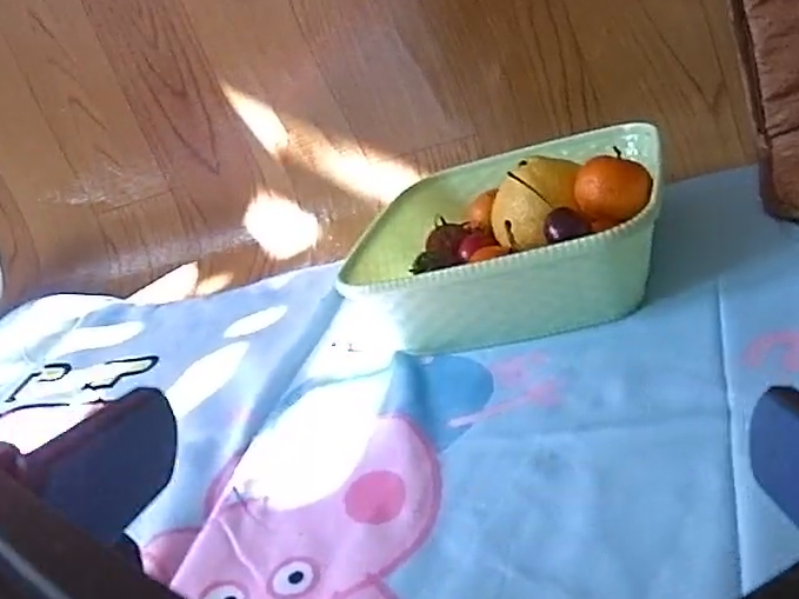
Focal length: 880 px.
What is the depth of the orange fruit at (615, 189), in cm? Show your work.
Actual span ≈ 4.1 cm
Opposite edges: (574, 189), (652, 189)
Span in pixels = 652 - 574 = 78 px
Depth = focal length × actual span / span in pixels = 880 × 4.1 / 78 = 46.3 cm
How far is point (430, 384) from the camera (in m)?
0.437
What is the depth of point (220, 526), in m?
0.374
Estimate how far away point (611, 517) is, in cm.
30.5
